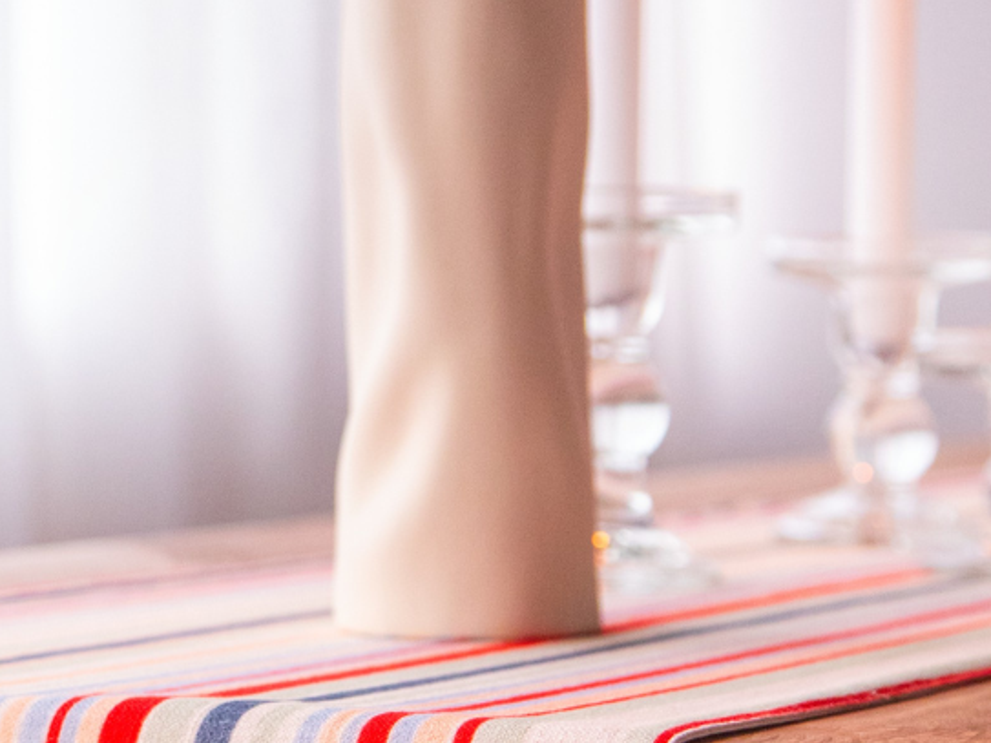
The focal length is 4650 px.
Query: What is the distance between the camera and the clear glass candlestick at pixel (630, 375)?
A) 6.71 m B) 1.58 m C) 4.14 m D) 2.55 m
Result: B
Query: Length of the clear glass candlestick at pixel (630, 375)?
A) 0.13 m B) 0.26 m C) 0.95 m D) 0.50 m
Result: A
